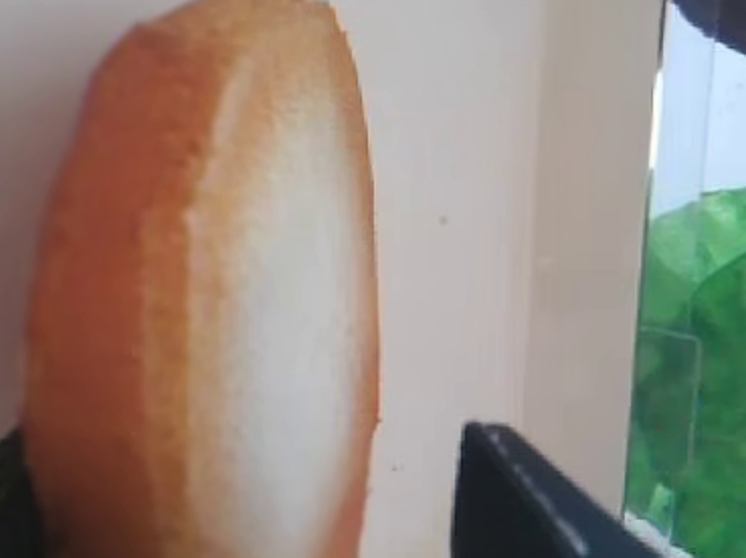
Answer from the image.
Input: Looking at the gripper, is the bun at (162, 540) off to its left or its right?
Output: Left
